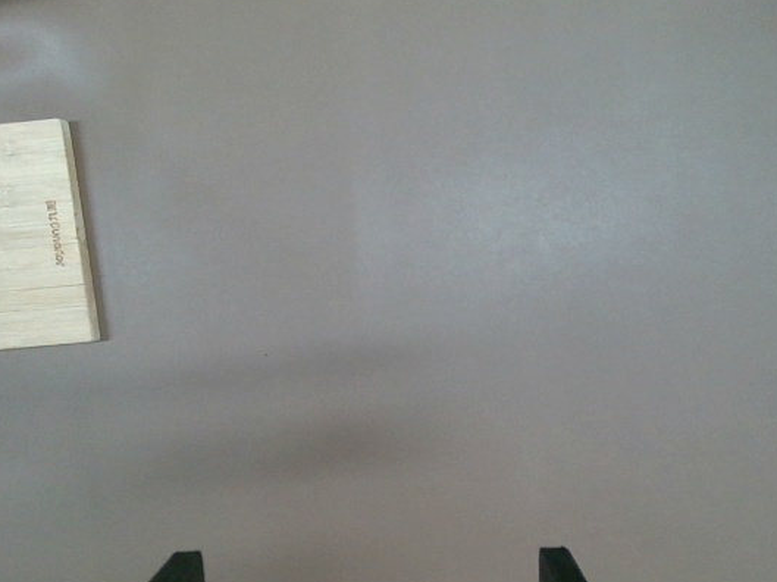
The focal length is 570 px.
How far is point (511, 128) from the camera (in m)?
0.585
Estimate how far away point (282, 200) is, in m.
0.607
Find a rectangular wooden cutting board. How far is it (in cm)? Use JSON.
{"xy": [15, 272], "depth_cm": 61.3}
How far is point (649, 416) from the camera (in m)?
0.615
